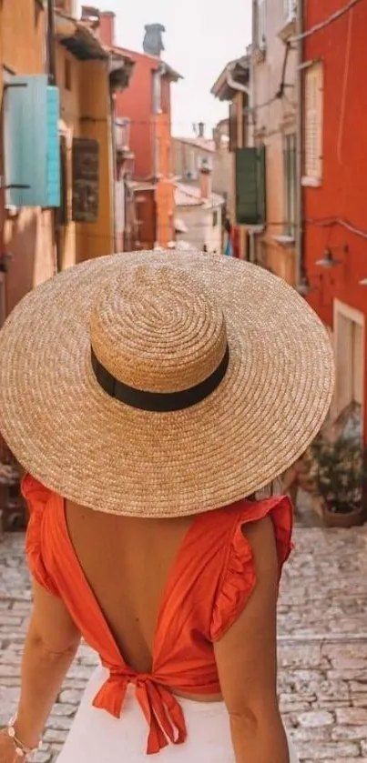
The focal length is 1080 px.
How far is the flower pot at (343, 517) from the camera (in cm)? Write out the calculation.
Edge pixels: (322, 514), (364, 517)
Real size ≈ 40.2 cm
Apparent size = √((364 - 322)² + (517 - 514)²) = 42 px
Distance = focal length × real size / apparent size = 1080 × 40.2 / 42 = 1033.7 cm
